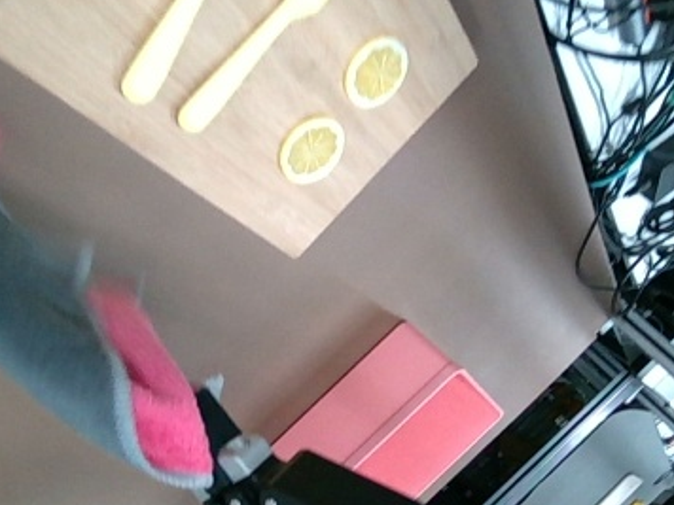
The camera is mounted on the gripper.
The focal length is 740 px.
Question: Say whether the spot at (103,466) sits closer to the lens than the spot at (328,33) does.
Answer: No.

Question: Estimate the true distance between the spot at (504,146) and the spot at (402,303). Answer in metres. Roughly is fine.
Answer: 0.22

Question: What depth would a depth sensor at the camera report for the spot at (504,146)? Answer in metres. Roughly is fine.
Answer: 0.79

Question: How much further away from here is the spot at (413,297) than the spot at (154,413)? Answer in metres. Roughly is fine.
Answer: 0.56

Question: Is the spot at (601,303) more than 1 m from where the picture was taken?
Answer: Yes.

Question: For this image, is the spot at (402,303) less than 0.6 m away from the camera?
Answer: No.

